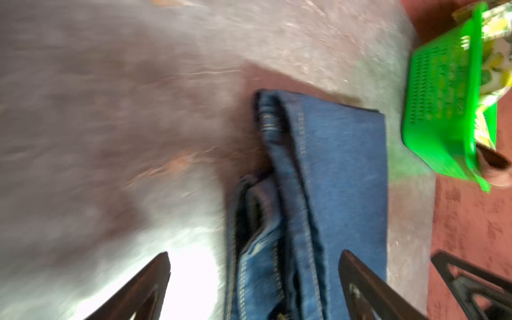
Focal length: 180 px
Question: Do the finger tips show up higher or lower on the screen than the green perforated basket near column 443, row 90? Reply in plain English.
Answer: In the photo, the finger tips appear lower than the green perforated basket near column 443, row 90.

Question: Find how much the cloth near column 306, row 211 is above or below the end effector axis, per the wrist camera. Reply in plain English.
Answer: In the eye-in-hand camera, the up/down gap between the gripper's aim and the cloth near column 306, row 211 is 0.3 centimetres up.

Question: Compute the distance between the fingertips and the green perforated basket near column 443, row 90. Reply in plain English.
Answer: The gap from the gripper tips to the green perforated basket is around 41.9 centimetres.

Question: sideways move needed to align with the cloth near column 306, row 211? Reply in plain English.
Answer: The side-to-side move that centers the gripper on the cloth near column 306, row 211 is 3.7 centimetres right.

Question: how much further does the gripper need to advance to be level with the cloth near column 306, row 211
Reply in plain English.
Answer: The cloth near column 306, row 211 lies ahead of the gripper tips, along the gripper axis, by 3.3 centimetres.

